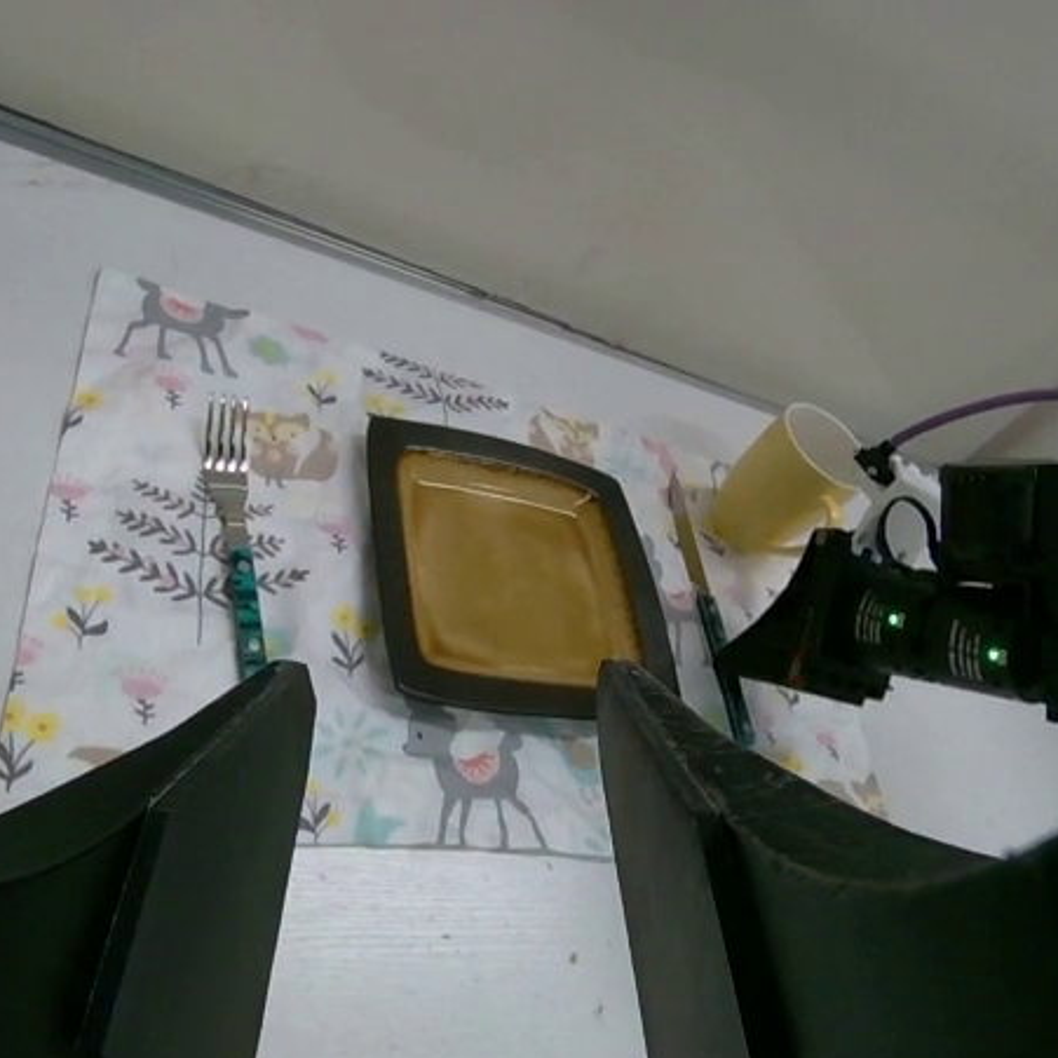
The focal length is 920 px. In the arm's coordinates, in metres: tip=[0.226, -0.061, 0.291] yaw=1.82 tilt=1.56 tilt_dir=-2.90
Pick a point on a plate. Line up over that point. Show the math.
Plate: pixel (512, 573)
Where the gripper would land: (137, 1029)
Offset right in the picture ≈ 0.165 m
Offset up in the picture ≈ 0.277 m
Picture right, in the arm's axes = (cos(yaw), sin(yaw)) = (cos(1.82), sin(1.82)) = (-0.247, 0.969)
Picture up, in the arm's axes = (-sin(yaw), cos(yaw)) = (-0.969, -0.247)
Move = offset right * picture right + offset up * picture up = 0.165 * (-0.247, 0.969) + 0.277 * (-0.969, -0.247) = (-0.309, 0.091) m
Target = tip + move = (0.226, -0.061) + (-0.309, 0.091) = (-0.083, 0.030) m
Length of the move = sqrt((-0.309)^2 + 0.091^2) = 0.322 m
Lined up before the move (within 0.02 m)? 0.322 >= 0.02, so no
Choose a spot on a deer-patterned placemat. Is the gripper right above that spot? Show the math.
Deer-patterned placemat: pixel (127, 643)
Where the gripper would land: (137, 1029)
Offset right in the picture ≈ -0.042 m
Offset up in the picture ≈ 0.164 m
Picture right, in the arm's axes = (cos(yaw), sin(yaw)) = (cos(1.82), sin(1.82)) = (-0.247, 0.969)
Picture up, in the arm's axes = (-sin(yaw), cos(yaw)) = (-0.969, -0.247)
Move = offset right * picture right + offset up * picture up = -0.042 * (-0.247, 0.969) + 0.164 * (-0.969, -0.247) = (-0.149, -0.081) m
Target = tip + move = (0.226, -0.061) + (-0.149, -0.081) = (0.077, -0.142) m
Length of the move = sqrt((-0.149)^2 + (-0.081)^2) = 0.170 m
Lined up (within 0.02 m)? 0.170 >= 0.02, so no
